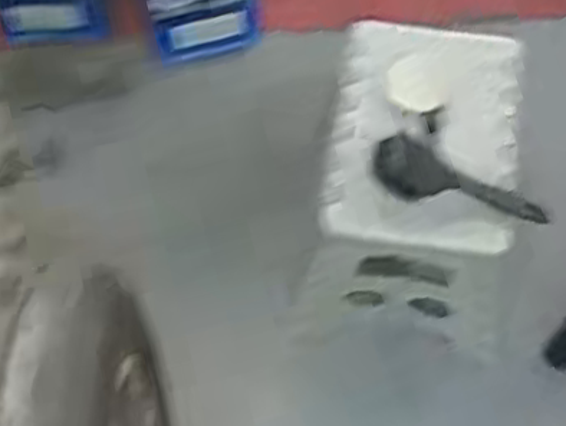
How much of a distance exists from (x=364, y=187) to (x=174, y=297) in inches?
13.98

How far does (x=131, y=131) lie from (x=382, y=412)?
0.616 metres

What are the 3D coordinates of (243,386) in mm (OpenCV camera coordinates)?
(-58, 254, 1353)

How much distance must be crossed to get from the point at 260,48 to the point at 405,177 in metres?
0.575

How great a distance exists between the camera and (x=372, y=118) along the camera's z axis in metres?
1.123

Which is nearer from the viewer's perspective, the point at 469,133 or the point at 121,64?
the point at 469,133

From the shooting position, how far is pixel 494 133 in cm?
107.6

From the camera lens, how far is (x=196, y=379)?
1312 millimetres

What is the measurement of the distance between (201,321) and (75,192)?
0.423 m

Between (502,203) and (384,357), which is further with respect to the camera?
(384,357)

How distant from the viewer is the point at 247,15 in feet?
4.667

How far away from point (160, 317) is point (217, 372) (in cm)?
13.7

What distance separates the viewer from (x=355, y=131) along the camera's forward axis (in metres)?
1.106

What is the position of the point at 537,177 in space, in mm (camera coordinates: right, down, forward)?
(384, -53, 1366)

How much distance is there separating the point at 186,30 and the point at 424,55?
1.438 feet

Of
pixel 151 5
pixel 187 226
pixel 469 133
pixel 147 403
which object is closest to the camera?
pixel 147 403

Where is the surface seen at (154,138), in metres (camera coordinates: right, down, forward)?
(-0.220, -0.127, 1.567)

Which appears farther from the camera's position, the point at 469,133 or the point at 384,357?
the point at 384,357

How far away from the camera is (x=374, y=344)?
4.619ft

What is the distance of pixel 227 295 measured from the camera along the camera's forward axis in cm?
128.1

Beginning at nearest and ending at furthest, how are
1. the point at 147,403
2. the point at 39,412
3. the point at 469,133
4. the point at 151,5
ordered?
the point at 39,412
the point at 147,403
the point at 469,133
the point at 151,5

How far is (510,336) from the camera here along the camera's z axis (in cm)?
144.2

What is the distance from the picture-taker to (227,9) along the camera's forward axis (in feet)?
4.581
